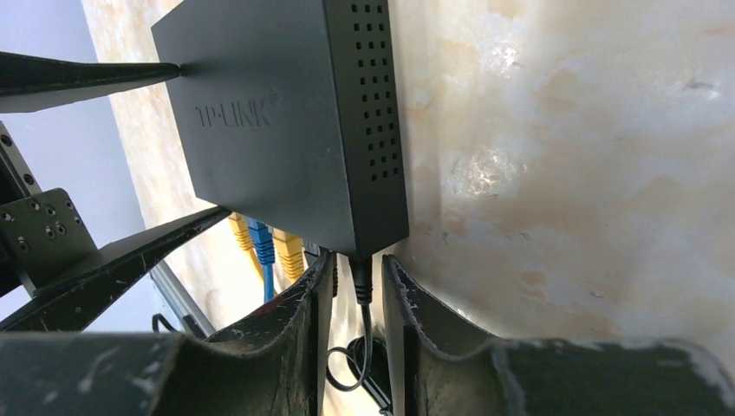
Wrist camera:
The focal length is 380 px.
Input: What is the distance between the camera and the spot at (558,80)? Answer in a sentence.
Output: Along the camera's viewing axis, the spot at (558,80) is 0.085 m out.
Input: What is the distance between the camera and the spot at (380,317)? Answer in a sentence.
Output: Along the camera's viewing axis, the spot at (380,317) is 0.168 m out.
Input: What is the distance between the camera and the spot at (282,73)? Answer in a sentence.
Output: Along the camera's viewing axis, the spot at (282,73) is 0.124 m out.
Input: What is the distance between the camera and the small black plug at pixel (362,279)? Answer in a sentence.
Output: Along the camera's viewing axis, the small black plug at pixel (362,279) is 0.144 m out.
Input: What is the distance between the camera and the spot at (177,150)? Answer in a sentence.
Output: Along the camera's viewing axis, the spot at (177,150) is 0.328 m out.
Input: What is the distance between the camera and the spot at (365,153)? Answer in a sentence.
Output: Along the camera's viewing axis, the spot at (365,153) is 0.118 m out.
